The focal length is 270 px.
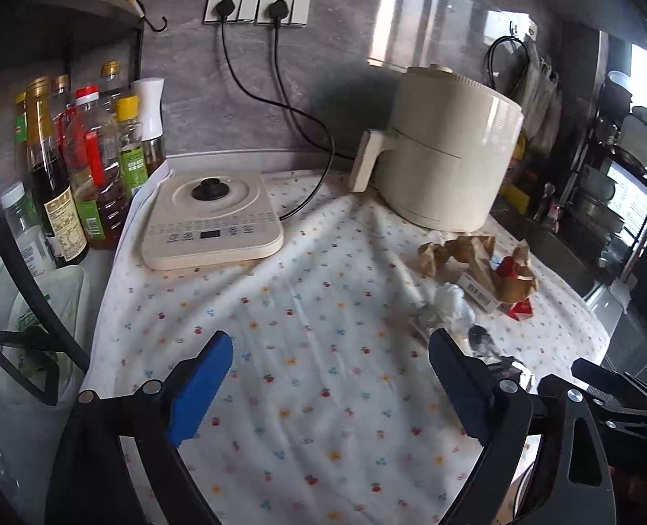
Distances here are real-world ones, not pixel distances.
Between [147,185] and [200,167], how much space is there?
0.13 metres

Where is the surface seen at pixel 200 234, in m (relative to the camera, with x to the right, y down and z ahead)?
(-0.142, -0.032, 0.282)

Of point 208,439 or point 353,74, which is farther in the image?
point 353,74

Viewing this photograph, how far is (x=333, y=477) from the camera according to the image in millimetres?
139

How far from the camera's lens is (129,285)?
0.23m

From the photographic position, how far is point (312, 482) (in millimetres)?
135

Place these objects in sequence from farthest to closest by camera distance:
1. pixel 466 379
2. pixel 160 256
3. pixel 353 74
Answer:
pixel 353 74 > pixel 160 256 > pixel 466 379

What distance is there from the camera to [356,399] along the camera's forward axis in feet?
0.62

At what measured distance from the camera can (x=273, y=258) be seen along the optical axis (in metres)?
0.30

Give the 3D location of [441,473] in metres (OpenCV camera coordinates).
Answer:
(0.088, 0.160, 0.139)

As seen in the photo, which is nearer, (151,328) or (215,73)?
(151,328)

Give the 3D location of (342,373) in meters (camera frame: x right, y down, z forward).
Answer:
(0.015, 0.093, 0.208)

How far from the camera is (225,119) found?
0.41 metres

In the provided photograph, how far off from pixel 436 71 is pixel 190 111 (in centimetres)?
40.9

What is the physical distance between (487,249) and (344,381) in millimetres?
238

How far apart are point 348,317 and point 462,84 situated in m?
0.34

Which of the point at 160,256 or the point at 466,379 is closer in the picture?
the point at 466,379

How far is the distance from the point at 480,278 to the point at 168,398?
1.069ft

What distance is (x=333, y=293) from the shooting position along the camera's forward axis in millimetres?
280

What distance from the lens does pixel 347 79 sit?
42.5 cm

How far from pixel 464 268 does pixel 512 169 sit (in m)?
0.52

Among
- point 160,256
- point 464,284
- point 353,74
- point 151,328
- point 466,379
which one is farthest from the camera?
point 353,74

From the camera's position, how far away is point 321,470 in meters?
0.14
